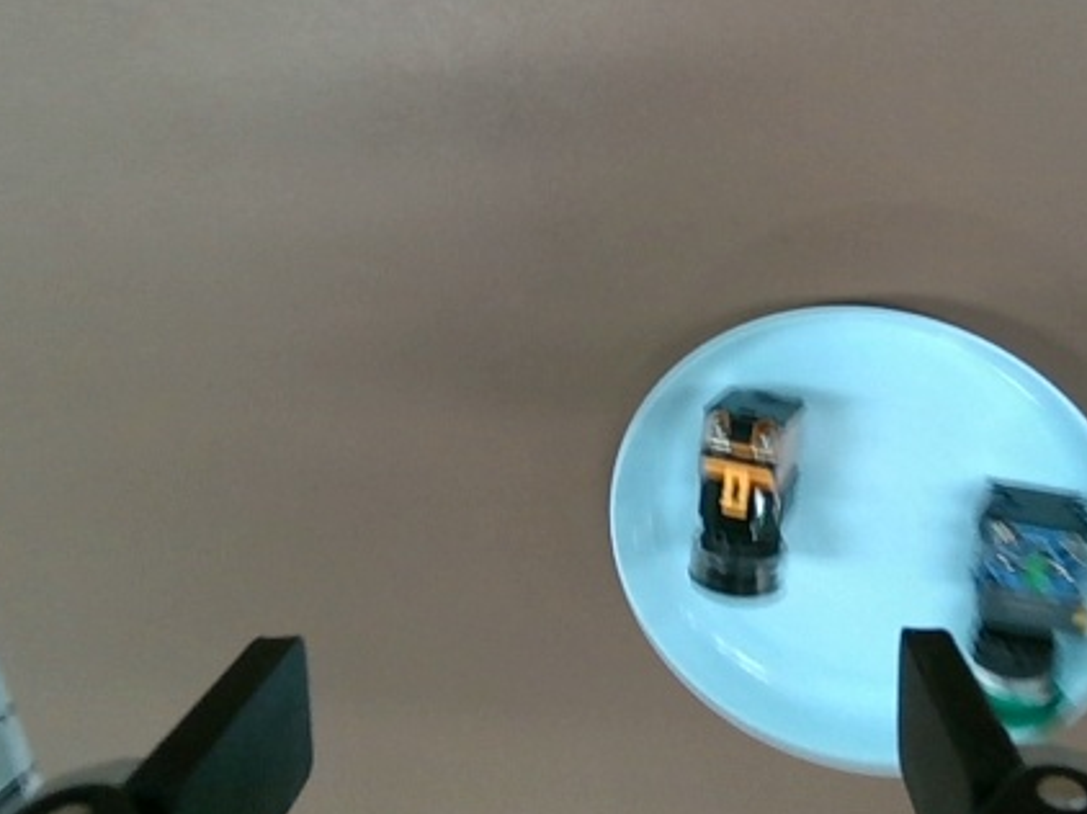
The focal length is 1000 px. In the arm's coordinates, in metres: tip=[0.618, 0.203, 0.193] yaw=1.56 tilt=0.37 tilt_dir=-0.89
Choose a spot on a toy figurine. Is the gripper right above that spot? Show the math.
Toy figurine: pixel (748, 444)
Where the gripper would land: (807, 275)
Gap right in the picture ≈ -0.012 m
Gap up in the picture ≈ -0.046 m
Picture right, in the arm's axes = (cos(yaw), sin(yaw)) = (cos(1.56), sin(1.56)) = (0.011, 1.000)
Picture up, in the arm's axes = (-sin(yaw), cos(yaw)) = (-1.000, 0.011)
Move = gap right · picture right + gap up · picture up = -0.012 · (0.011, 1.000) + (-0.046) · (-1.000, 0.011) = (0.046, -0.013) m
Goal = tip + move = (0.618, 0.203) + (0.046, -0.013) = (0.664, 0.190) m
Distance to move = √(0.046² + (-0.013)²) = 0.048 m
Lined up (within 0.02 m)? 0.048 ≥ 0.02, so no
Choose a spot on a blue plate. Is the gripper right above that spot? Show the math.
Blue plate: pixel (926, 416)
Where the gripper would land: (807, 275)
Gap right in the picture ≈ 0.044 m
Gap up in the picture ≈ -0.048 m
Picture right, in the arm's axes = (cos(yaw), sin(yaw)) = (cos(1.56), sin(1.56)) = (0.011, 1.000)
Picture up, in the arm's axes = (-sin(yaw), cos(yaw)) = (-1.000, 0.011)
Move = gap right · picture right + gap up · picture up = 0.044 · (0.011, 1.000) + (-0.048) · (-1.000, 0.011) = (0.048, 0.043) m
Goal = tip + move = (0.618, 0.203) + (0.048, 0.043) = (0.666, 0.246) m
Distance to move = √(0.048² + 0.043²) = 0.064 m
Lined up (within 0.02 m)? 0.064 ≥ 0.02, so no
